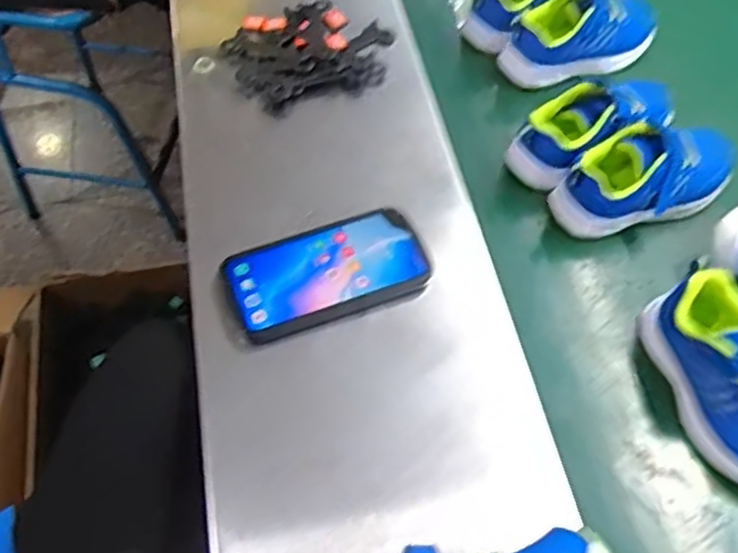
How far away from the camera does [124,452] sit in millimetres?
526

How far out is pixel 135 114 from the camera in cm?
166.0

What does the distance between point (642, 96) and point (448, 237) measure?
0.236 meters

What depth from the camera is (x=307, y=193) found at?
608 mm

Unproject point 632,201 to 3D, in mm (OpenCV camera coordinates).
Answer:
(217, -62, 600)

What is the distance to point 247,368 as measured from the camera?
1.754ft

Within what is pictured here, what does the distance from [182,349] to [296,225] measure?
0.137 metres

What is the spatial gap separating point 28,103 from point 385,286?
4.385 feet

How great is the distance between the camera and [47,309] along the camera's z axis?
108.7 centimetres

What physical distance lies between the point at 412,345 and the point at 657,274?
0.736 feet

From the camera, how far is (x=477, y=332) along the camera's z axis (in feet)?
1.793

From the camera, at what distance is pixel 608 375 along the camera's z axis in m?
0.565

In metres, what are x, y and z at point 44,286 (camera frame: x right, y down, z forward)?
(-0.516, 0.016, 1.099)

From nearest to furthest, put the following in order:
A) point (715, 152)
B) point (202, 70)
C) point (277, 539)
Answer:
point (277, 539) < point (715, 152) < point (202, 70)

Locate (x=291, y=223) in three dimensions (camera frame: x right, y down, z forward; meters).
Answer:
(-0.065, -0.044, 0.588)

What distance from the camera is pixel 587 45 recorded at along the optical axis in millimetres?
708

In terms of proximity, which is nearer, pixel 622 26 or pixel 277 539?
pixel 277 539

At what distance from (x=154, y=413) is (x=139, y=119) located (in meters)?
1.296

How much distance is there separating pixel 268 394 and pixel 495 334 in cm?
17.8

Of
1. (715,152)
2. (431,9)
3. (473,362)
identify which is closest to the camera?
(473,362)

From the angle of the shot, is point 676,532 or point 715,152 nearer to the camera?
point 676,532

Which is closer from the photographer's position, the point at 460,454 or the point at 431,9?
the point at 460,454

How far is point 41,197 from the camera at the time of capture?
1436 mm
